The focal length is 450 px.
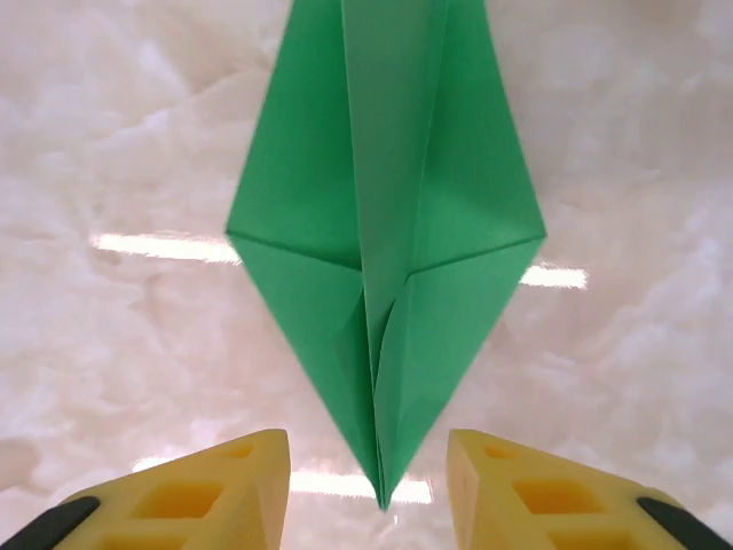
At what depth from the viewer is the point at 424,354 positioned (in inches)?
6.87

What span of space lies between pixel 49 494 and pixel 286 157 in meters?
0.18

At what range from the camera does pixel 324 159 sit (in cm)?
16.4

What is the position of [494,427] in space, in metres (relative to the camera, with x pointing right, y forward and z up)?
(0.052, 0.183, -0.060)

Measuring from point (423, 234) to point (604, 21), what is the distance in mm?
99

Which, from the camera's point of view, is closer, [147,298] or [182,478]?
[182,478]

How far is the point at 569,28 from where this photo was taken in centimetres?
15.9

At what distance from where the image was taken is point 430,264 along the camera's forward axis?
0.17m

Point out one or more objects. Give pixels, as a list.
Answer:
- paper plane (384,252)

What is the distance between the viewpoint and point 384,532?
19.2 centimetres

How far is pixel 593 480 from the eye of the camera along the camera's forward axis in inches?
2.67

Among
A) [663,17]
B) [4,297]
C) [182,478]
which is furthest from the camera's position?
[4,297]

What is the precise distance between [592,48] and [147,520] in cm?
18.9

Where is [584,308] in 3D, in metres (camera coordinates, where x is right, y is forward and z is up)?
(0.085, 0.174, -0.011)

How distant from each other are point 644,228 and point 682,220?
0.01m

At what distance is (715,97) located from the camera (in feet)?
0.53

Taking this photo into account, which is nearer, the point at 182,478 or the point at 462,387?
the point at 182,478

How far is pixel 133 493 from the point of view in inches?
2.55
